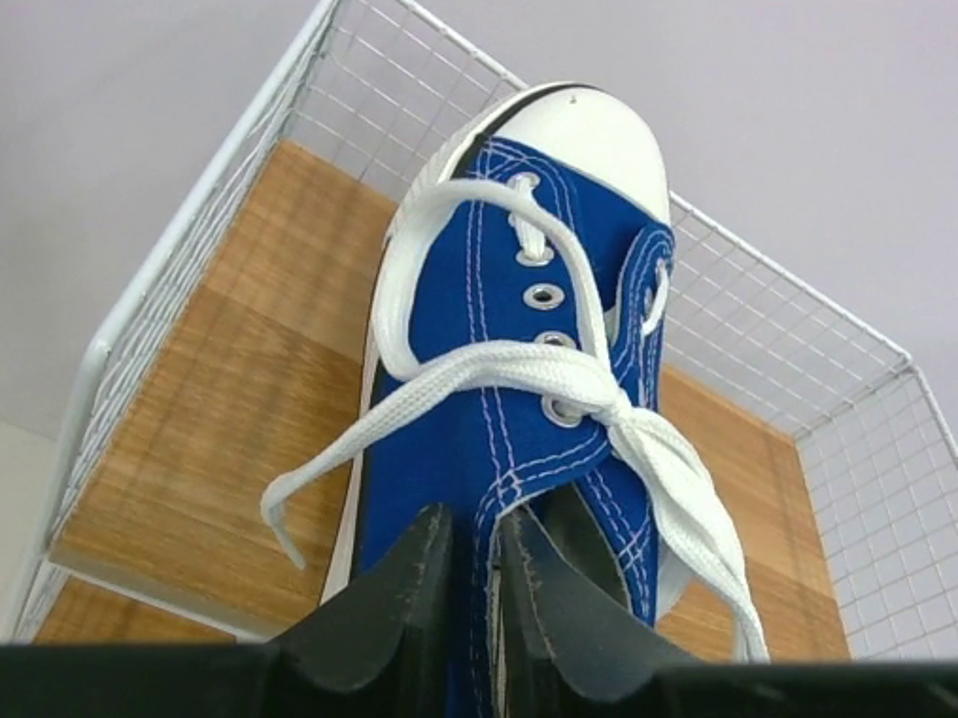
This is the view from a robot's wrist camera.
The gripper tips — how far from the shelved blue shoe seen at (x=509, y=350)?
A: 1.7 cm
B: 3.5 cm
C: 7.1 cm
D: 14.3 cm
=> B: 3.5 cm
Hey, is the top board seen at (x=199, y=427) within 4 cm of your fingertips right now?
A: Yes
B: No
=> B: No
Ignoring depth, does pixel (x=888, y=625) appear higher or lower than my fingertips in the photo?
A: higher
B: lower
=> B: lower
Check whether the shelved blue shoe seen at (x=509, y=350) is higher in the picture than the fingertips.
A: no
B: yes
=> B: yes
